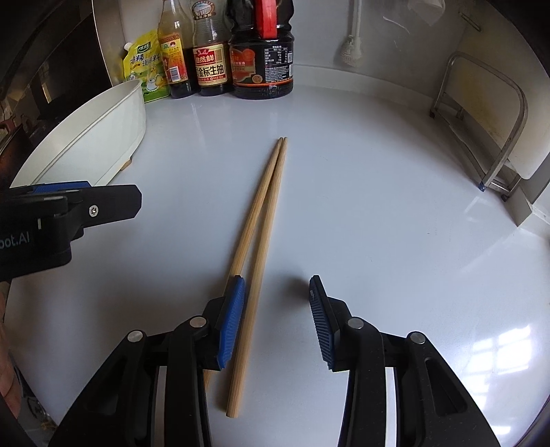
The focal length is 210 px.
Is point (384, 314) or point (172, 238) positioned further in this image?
point (172, 238)

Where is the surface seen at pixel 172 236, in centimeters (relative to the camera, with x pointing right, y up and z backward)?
(-7.9, -0.1, -14.8)

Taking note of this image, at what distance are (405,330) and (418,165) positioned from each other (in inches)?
7.28

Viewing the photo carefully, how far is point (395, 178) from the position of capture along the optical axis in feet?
0.595

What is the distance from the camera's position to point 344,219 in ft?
0.507

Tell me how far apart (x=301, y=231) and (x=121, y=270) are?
14.4 centimetres

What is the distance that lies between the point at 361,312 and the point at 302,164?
0.137m

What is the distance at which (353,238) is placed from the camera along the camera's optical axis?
0.145 m

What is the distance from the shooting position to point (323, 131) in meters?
0.222

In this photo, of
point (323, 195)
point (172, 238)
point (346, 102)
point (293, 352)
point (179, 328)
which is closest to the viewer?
point (179, 328)

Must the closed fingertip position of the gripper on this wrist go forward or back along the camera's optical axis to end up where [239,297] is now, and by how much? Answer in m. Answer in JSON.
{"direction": "back", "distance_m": 0.022}

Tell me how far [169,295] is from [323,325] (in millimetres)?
100

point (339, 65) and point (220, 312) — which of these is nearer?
point (220, 312)

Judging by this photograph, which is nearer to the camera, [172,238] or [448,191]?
[172,238]

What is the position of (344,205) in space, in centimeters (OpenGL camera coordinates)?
(5.5, 2.3, -16.2)

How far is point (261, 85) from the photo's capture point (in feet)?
0.833

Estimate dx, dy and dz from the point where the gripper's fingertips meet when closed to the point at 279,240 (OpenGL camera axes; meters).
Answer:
(0.001, 0.032, -0.016)

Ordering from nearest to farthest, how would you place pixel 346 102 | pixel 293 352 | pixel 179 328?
pixel 179 328 < pixel 293 352 < pixel 346 102

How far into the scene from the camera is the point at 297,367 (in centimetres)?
10.2

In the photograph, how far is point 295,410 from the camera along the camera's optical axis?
0.286 feet

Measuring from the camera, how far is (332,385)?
0.310 ft

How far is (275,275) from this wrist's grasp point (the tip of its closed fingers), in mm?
11

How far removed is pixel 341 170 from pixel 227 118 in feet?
0.543

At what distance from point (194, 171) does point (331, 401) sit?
0.699 feet

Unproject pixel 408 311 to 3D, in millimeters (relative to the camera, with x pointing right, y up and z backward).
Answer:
(89, -52, -115)

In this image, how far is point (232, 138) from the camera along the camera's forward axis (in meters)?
0.216

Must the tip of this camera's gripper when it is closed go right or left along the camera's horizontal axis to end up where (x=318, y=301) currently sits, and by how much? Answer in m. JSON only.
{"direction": "right", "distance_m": 0.019}
